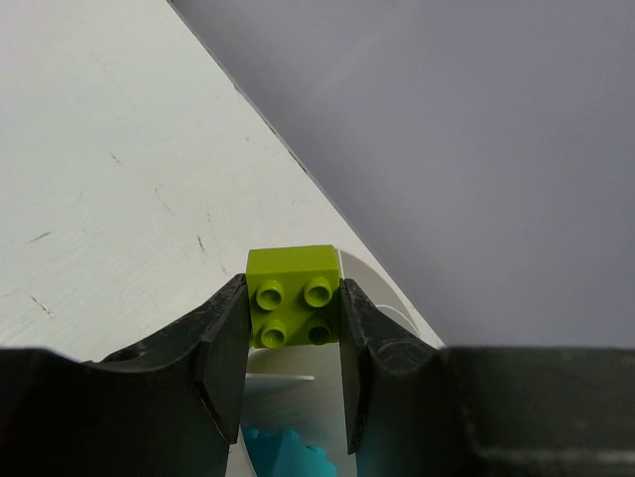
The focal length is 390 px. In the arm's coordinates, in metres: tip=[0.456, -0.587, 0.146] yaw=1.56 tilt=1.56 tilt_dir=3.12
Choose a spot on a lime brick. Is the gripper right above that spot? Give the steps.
Lime brick: pixel (294, 280)
Going straight down, the gripper lands at: (296, 286)
Offset right in the image: about -0.010 m
Offset up in the image: about -0.007 m
Image right, in the arm's axes = (cos(yaw), sin(yaw)) = (cos(1.56), sin(1.56)) = (0.011, 1.000)
Image up, in the arm's axes = (-sin(yaw), cos(yaw)) = (-1.000, 0.011)
Move = offset right * image right + offset up * image up = -0.010 * (0.011, 1.000) + (-0.007) * (-1.000, 0.011) = (0.007, -0.010) m
Target = tip + move = (0.456, -0.587) + (0.007, -0.010) = (0.463, -0.597) m
Length of the move = sqrt(0.007^2 + (-0.010)^2) = 0.012 m
Lined up (within 0.02 m)? 0.012 < 0.02, so yes
